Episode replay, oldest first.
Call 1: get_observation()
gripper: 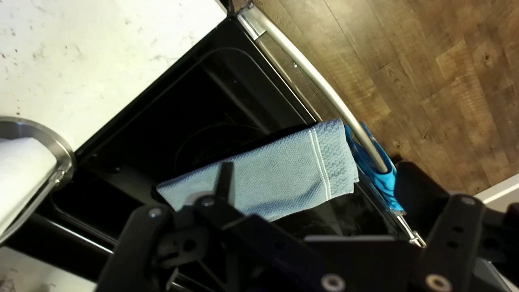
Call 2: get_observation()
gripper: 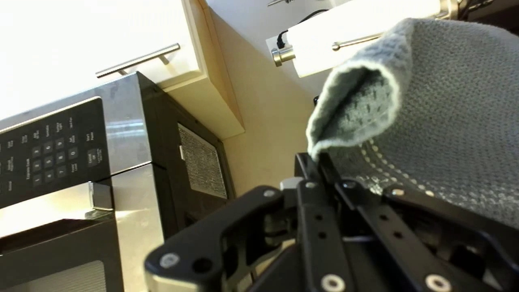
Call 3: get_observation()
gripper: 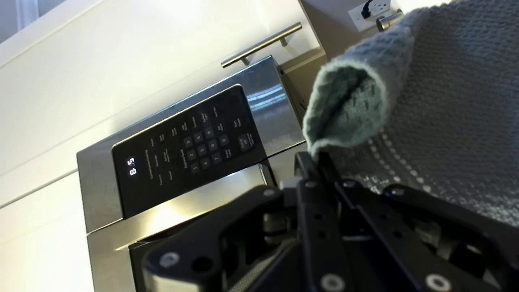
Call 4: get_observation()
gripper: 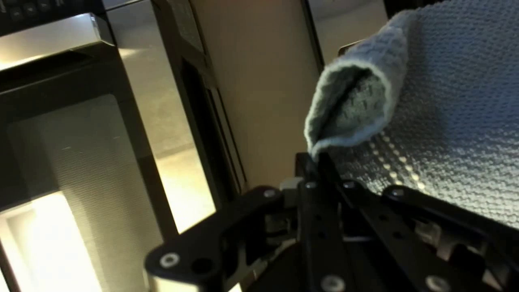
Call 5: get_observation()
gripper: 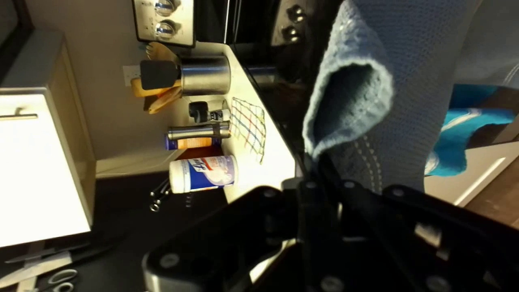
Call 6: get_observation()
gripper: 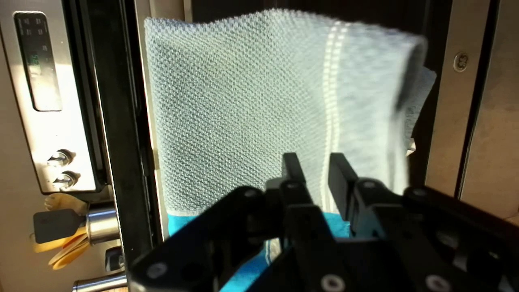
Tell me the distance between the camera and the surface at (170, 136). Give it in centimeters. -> 31.2
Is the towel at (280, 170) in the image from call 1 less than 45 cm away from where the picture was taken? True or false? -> False
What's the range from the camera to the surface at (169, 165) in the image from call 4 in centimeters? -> 40.4
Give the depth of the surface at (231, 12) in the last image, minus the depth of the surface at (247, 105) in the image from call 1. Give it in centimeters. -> -19.3
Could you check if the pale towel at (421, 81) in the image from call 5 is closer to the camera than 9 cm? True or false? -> False
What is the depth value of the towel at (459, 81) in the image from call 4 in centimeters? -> 15.2
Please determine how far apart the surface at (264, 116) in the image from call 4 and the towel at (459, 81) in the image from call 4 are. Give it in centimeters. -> 62.0
